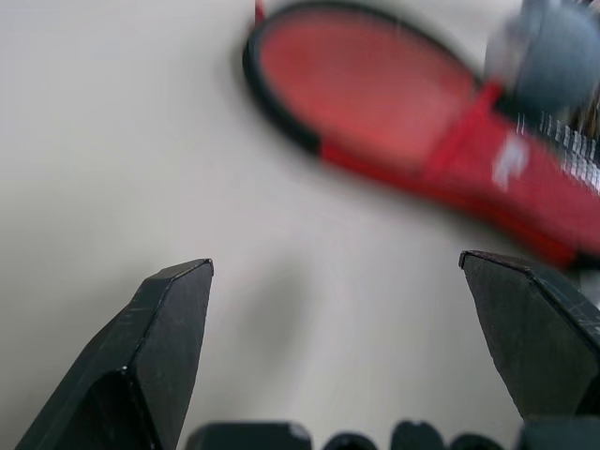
* **nearer item, the spot at pixel (532,354) vs the spot at pixel (562,40):** The spot at pixel (532,354)
* **depth at the spot at pixel (262,299):** 15.2 centimetres
* **the spot at pixel (469,264) observed depth:** 10.3 centimetres
* **depth reading for the spot at pixel (555,372):** 6.5 centimetres
